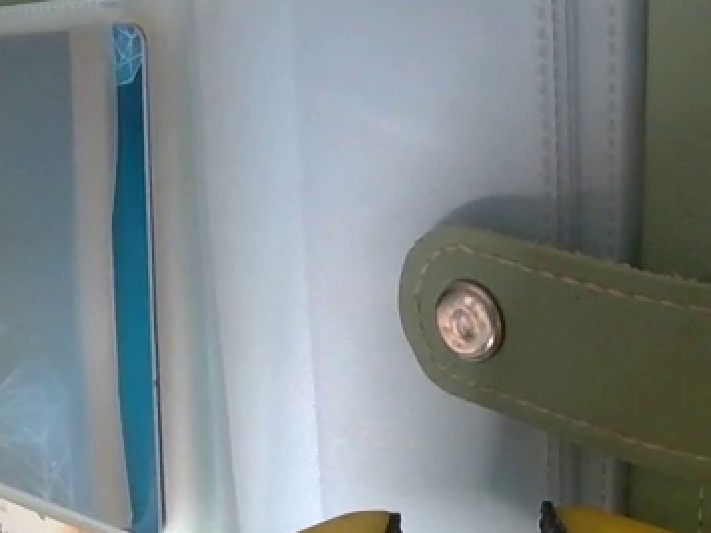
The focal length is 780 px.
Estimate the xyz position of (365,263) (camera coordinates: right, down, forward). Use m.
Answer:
(0.002, 0.000, 0.105)

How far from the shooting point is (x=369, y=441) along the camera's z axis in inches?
4.38

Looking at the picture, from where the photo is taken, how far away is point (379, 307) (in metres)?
0.105

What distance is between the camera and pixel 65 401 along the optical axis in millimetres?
149

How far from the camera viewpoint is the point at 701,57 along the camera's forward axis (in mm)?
80

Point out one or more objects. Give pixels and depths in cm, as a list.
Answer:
- blue-edged card (133,309): 13.4 cm

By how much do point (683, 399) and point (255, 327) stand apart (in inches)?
2.53

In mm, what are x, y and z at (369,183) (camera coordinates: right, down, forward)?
(2, -11, 102)

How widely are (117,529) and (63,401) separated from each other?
0.98 inches

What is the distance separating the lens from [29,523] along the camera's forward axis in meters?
0.189

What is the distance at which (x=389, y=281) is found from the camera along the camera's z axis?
0.339 ft

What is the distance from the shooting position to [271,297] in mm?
117

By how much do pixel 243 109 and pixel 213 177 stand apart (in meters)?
0.013

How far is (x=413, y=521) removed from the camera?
111mm

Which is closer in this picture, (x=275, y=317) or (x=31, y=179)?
(x=275, y=317)

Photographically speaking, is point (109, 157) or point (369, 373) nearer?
point (369, 373)

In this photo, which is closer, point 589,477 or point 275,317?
point 589,477

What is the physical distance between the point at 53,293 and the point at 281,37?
0.225 feet
